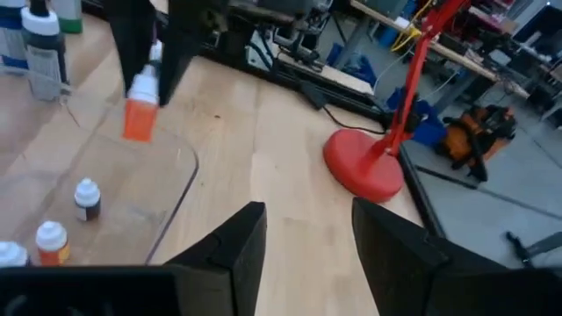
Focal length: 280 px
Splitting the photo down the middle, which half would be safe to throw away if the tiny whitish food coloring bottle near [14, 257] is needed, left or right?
Right.
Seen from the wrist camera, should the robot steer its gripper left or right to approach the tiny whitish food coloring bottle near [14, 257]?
Left.
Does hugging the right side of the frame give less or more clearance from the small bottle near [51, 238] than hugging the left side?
More.
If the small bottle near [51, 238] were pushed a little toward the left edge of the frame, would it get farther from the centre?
Yes.
